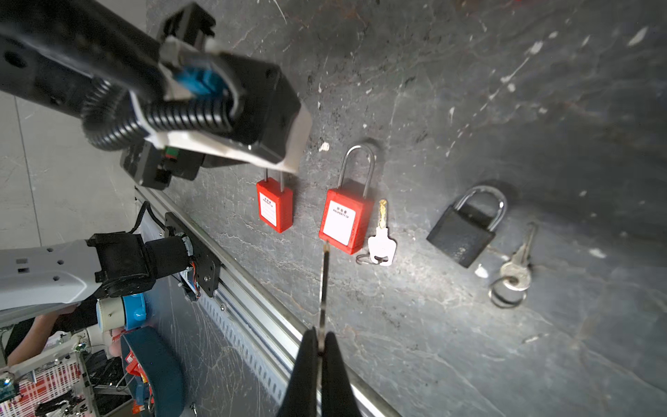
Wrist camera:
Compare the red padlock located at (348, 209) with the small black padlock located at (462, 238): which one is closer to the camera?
I'd say the small black padlock.
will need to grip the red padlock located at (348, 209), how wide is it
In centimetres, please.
Around 4.1 centimetres, I'd say.
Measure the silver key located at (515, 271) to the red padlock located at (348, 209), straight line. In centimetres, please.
About 11.7 centimetres, straight-line.
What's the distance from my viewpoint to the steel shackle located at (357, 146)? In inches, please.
Somewhere near 7.9 inches.
